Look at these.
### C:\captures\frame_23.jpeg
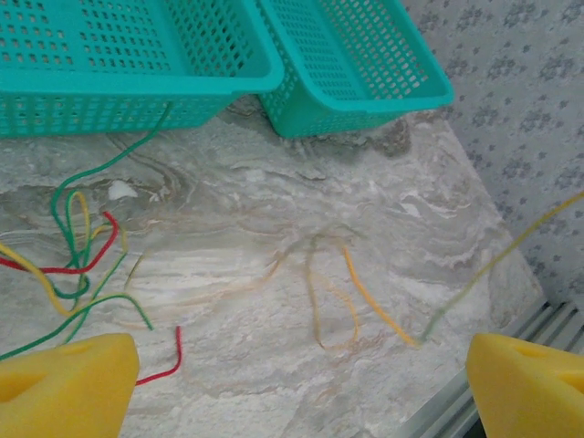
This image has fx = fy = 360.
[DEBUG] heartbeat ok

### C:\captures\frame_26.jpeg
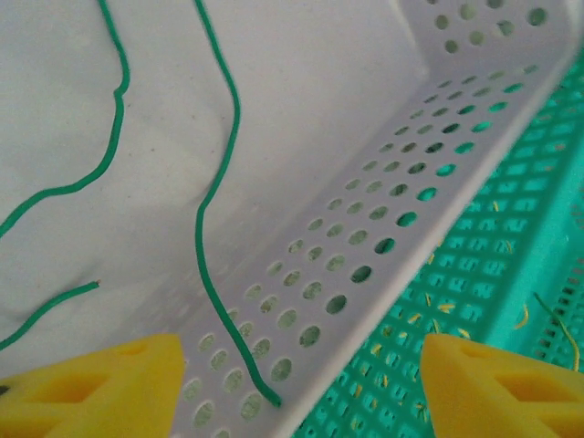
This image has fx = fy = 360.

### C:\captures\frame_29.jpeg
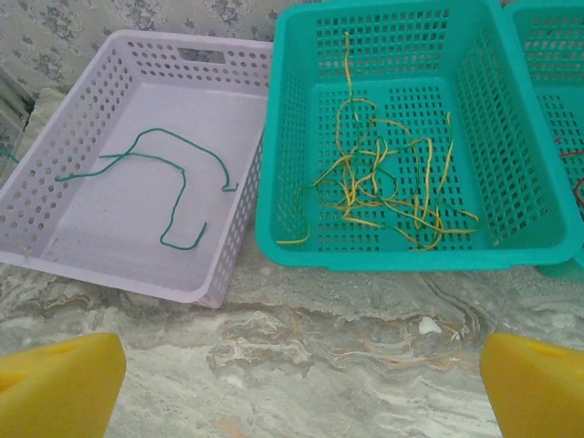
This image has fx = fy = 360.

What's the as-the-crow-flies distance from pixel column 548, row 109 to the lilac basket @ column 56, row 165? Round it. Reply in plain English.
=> I'd say 63 centimetres.
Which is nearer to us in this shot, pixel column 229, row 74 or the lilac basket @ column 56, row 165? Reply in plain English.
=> The lilac basket @ column 56, row 165 is closer.
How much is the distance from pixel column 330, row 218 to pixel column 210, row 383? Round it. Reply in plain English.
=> My estimate is 22 centimetres.
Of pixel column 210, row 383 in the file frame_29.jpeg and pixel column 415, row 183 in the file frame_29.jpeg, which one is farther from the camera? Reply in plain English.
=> Probably pixel column 415, row 183 in the file frame_29.jpeg.
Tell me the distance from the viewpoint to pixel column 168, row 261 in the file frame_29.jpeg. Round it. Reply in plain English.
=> Roughly 41 centimetres.
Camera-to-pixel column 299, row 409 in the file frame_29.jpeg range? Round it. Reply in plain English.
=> The camera is 33 centimetres from pixel column 299, row 409 in the file frame_29.jpeg.
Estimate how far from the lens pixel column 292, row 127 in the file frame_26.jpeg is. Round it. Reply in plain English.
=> It's 18 centimetres away.
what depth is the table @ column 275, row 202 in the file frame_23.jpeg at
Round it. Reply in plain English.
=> The table @ column 275, row 202 in the file frame_23.jpeg sits about 38 centimetres away.
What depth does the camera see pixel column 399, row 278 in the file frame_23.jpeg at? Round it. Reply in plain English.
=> Around 43 centimetres.
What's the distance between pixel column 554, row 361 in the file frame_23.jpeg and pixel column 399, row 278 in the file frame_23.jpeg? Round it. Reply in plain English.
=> About 36 centimetres apart.
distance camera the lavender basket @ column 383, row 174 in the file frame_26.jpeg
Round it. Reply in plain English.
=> The depth is 18 centimetres.
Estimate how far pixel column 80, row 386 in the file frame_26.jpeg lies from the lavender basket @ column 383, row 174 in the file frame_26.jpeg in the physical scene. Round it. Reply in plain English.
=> That's roughly 15 centimetres.
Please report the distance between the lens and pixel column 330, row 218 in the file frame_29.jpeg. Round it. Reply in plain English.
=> Its depth is about 42 centimetres.
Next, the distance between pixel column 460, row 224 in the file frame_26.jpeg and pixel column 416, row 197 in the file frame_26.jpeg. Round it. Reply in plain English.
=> The distance is about 4 centimetres.
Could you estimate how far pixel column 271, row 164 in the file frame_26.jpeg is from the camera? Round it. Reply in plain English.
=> Approximately 18 centimetres.
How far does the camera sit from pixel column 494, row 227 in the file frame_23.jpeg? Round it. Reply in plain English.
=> Somewhere near 59 centimetres.
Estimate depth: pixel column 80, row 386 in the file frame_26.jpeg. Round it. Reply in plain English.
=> Close to 7 centimetres.
